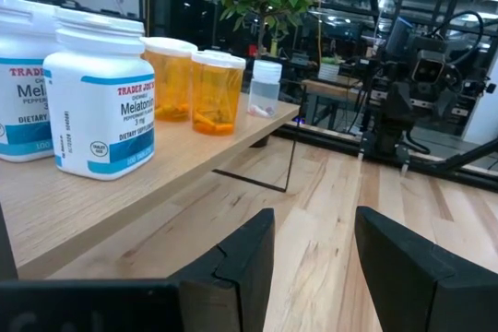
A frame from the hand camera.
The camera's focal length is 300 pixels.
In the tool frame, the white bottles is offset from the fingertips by 10.2 centimetres to the left, 3.7 centimetres up and 5.0 centimetres forward.
